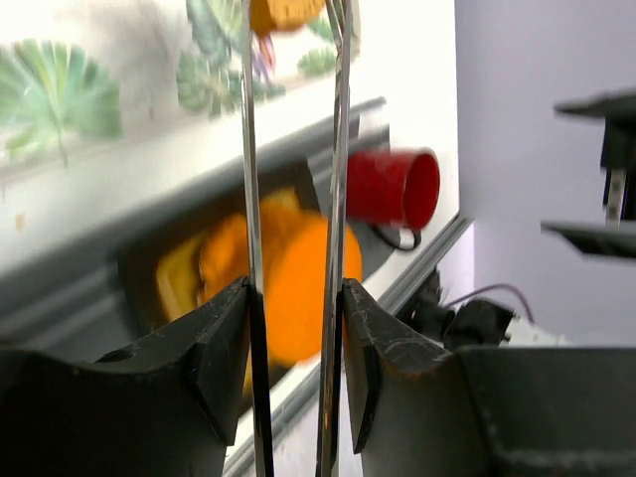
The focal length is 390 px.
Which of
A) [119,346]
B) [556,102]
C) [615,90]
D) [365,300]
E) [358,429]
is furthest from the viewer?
[556,102]

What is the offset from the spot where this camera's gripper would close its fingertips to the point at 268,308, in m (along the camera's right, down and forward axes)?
(-0.022, 0.027, 0.107)

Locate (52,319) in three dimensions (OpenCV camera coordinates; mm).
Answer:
(-158, 47, 236)

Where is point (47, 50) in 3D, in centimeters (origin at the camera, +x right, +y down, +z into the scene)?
(-14.4, -10.5, 21.2)

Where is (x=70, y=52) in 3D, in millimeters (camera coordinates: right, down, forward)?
(-137, -108, 220)

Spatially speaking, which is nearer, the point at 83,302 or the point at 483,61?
the point at 83,302

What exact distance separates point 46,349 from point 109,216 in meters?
0.09

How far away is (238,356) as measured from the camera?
0.383 ft

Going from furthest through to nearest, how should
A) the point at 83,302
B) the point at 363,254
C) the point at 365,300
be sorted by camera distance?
the point at 363,254, the point at 83,302, the point at 365,300

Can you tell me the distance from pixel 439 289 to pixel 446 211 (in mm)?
146

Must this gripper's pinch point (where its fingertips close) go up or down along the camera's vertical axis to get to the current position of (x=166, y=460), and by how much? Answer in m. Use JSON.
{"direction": "down", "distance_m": 0.022}

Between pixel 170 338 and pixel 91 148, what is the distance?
20.1cm

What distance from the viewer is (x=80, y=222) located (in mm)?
243

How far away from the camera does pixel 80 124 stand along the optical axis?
0.759 feet

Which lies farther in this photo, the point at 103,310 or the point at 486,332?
the point at 486,332

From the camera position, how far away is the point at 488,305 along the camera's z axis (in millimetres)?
580

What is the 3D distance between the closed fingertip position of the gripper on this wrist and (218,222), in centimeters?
16.7

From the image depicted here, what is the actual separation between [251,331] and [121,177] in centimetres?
17.9

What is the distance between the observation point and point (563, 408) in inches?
1.21

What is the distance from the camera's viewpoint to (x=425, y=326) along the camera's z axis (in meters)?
0.63

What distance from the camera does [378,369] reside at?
0.221ft

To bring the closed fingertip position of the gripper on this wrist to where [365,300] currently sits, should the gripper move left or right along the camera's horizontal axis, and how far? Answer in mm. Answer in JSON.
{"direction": "right", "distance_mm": 21}

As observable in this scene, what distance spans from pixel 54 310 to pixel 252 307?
172 mm

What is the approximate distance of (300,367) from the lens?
45.2cm

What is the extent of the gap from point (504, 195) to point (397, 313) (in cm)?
35.0

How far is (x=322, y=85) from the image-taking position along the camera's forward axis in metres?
0.39
